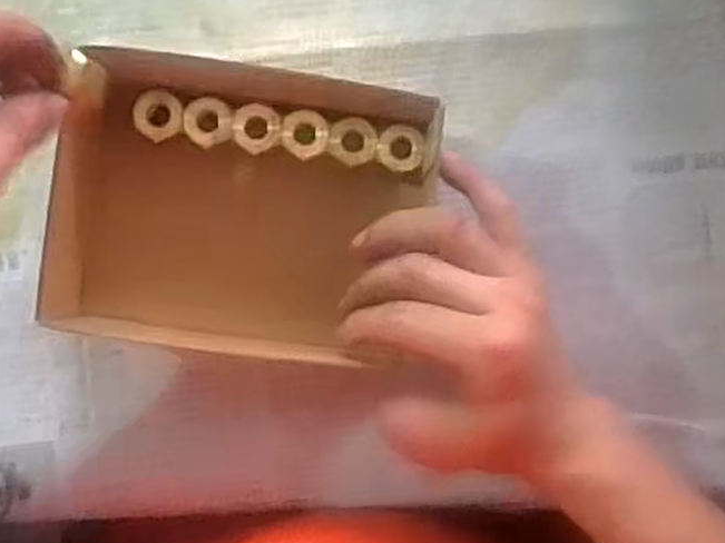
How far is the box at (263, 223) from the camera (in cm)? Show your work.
Endpoints: (55, 148), (429, 200)
Actual size ≈ 17.2 cm
Size in pixels = √((429 - 55)² + (200 - 148)²) = 378 px
Focal length ≈ 890 px
Distance from the camera = focal length × actual size / size in pixels = 890 × 17.2 / 378 = 40.5 cm
